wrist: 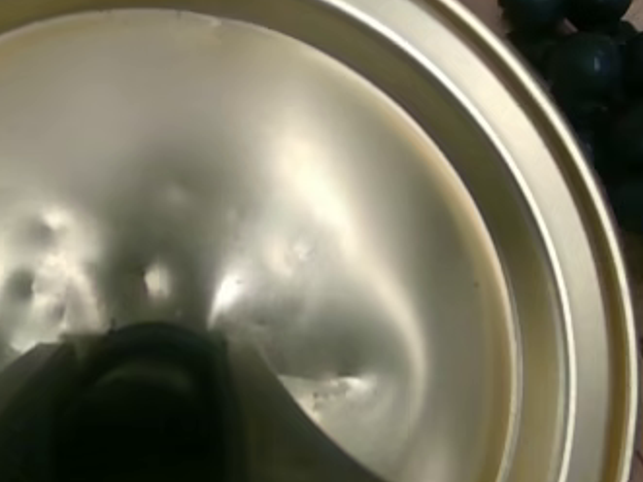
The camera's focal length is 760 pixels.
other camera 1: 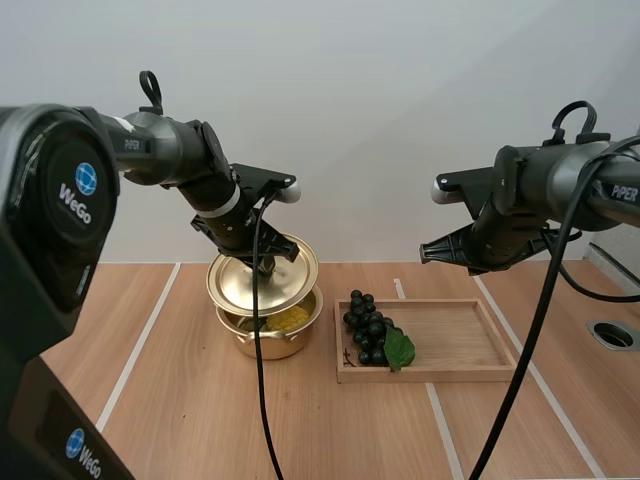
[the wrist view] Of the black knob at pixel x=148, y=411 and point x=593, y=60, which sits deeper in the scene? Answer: point x=593, y=60
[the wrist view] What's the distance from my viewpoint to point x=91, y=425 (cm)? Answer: 11.1 cm
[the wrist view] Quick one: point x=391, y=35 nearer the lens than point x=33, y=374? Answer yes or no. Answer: no
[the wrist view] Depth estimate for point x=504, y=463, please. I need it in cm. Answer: 15.4 cm
